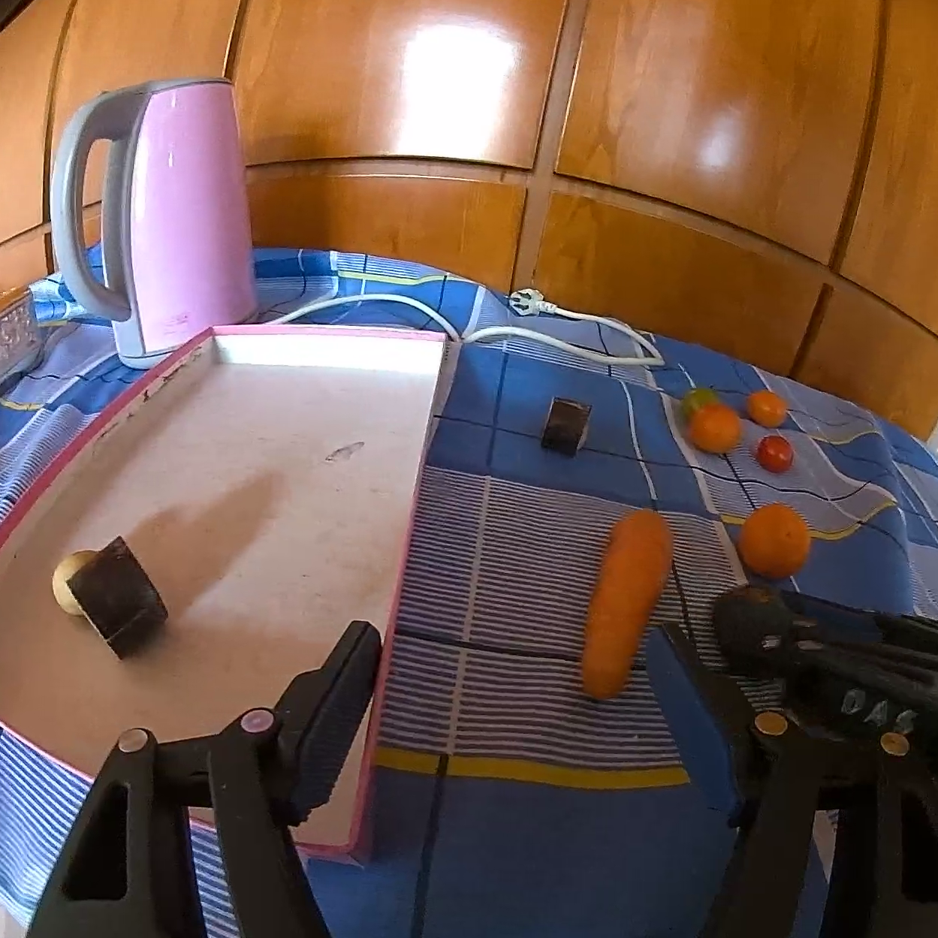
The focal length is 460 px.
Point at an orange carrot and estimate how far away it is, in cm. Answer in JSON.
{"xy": [635, 565], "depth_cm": 17.3}
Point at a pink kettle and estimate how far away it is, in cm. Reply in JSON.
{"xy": [176, 213], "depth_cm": 21.9}
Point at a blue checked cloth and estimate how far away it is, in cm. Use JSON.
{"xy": [539, 820], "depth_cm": 10.9}
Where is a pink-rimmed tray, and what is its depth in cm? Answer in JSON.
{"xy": [255, 471], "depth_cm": 20.2}
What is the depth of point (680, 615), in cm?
18.7
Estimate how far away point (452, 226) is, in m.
0.431
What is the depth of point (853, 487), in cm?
32.0
